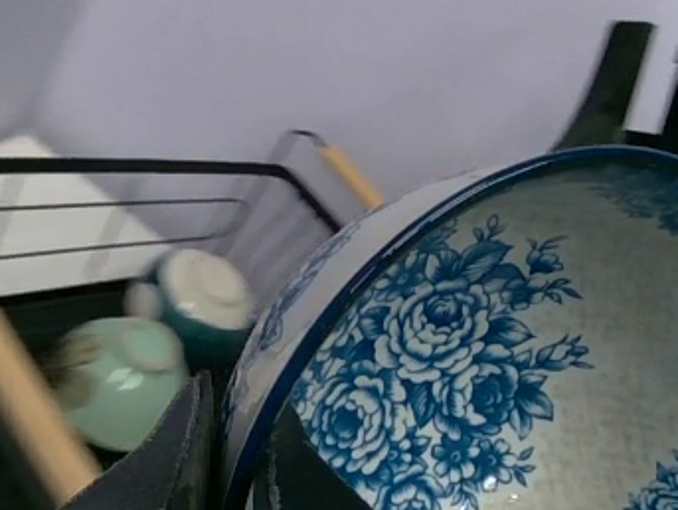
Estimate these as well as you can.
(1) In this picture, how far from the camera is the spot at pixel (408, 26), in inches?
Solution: 30.4 inches
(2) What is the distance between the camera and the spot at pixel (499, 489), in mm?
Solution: 173 millimeters
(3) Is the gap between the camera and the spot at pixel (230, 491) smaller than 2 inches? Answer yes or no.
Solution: no
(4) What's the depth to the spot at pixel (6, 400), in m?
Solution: 0.341 meters
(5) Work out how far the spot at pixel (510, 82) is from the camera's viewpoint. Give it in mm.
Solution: 766 millimeters
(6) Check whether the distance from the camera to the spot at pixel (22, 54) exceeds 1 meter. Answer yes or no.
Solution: no
